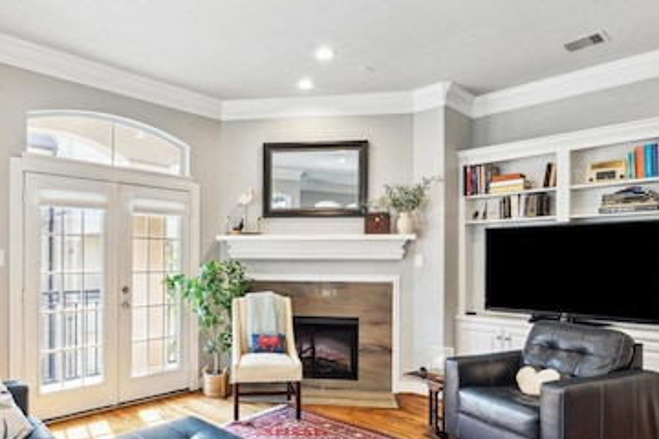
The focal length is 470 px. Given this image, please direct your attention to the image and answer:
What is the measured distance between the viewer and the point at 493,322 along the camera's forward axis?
414cm

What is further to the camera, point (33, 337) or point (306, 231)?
point (306, 231)

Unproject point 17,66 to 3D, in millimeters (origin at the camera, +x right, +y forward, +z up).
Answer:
(-2271, 3221, 1103)

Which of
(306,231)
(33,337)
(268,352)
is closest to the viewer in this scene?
(33,337)

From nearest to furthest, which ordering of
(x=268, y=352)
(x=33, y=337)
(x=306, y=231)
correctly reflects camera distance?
(x=33, y=337), (x=268, y=352), (x=306, y=231)

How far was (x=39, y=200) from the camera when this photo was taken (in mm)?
3248

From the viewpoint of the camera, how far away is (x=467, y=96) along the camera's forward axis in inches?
182

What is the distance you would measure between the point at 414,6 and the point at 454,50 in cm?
76

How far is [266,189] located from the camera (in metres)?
4.53

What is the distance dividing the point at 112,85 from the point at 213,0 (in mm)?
1447

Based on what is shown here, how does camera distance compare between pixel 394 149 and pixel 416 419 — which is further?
pixel 394 149

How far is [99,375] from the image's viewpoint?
3553mm

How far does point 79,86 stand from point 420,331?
3561mm

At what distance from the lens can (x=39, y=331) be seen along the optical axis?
3.21m

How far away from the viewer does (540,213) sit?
13.5ft

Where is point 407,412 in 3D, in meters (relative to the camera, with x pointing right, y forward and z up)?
(0.61, 3.82, -1.58)

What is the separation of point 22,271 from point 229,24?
7.46 ft

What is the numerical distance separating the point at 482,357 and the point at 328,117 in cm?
256

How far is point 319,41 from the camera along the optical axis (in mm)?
3449

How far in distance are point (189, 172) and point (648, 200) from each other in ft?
12.0

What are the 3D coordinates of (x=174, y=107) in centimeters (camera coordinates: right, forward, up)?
(-144, 423, 102)

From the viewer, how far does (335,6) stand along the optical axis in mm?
3005
